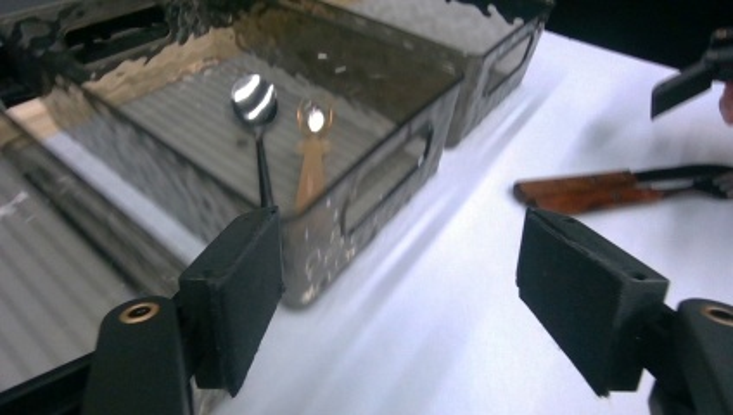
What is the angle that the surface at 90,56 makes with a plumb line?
3 degrees
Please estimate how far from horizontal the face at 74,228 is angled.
1 degree
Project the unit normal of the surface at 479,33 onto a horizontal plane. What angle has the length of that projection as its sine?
86 degrees
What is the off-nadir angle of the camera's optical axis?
41 degrees
